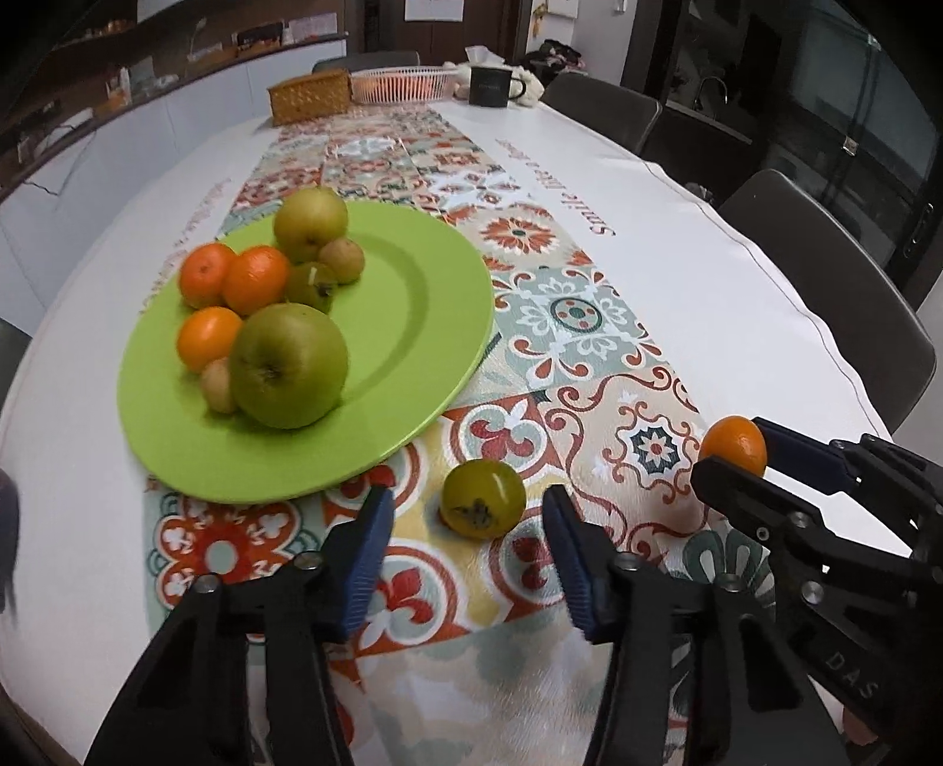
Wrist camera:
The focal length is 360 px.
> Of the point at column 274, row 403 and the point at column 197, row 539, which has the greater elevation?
It's the point at column 274, row 403.
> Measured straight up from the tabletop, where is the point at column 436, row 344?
It's 0.016 metres up.
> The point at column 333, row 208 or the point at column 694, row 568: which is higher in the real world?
The point at column 333, row 208 is higher.
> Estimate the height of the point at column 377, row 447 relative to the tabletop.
Its height is 0.021 metres.
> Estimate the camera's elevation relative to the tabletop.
It's 0.136 metres up.
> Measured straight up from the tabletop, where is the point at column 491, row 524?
Its height is 0.020 metres.
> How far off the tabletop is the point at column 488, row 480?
Its height is 0.026 metres.
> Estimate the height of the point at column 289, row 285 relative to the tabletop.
It's 0.025 metres up.
